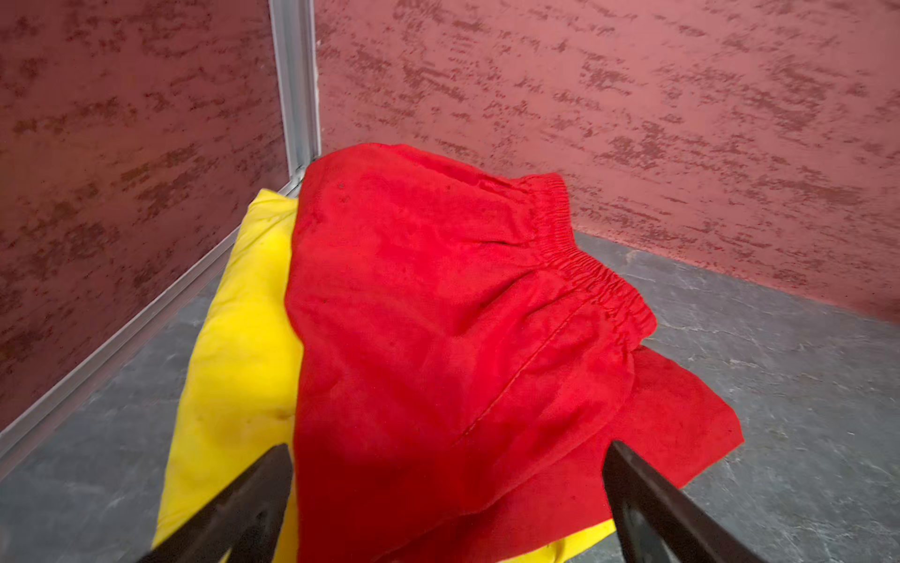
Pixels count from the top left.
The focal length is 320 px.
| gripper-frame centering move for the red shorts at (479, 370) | 2.1 cm right and 4.3 cm down. |
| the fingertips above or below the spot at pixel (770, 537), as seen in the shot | Above. |
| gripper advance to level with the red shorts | 8.5 cm. |
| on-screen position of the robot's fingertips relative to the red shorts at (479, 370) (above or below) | Below. |
